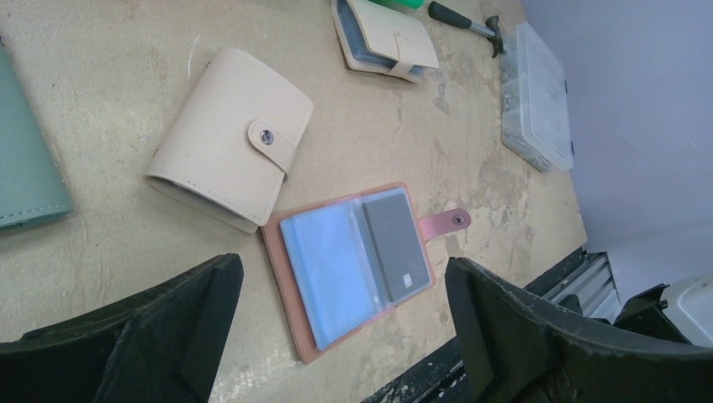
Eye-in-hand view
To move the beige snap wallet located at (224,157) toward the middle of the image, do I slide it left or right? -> right
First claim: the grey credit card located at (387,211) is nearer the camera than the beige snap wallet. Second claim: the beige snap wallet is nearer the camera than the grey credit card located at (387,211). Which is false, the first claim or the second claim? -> the first claim
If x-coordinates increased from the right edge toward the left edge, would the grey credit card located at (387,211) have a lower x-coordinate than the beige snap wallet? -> yes
